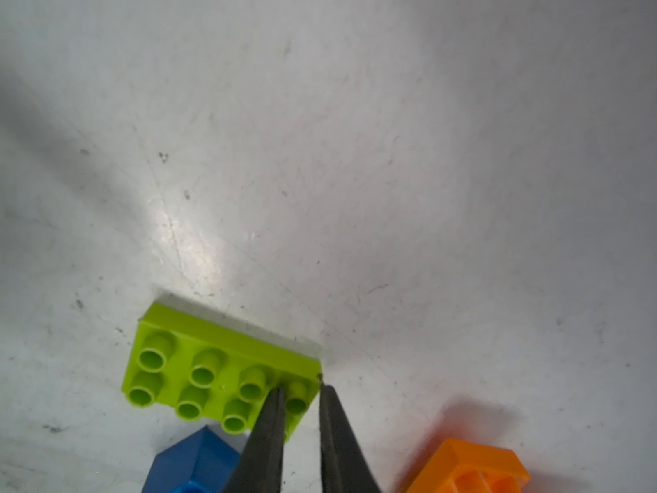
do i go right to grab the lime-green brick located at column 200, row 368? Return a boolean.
False
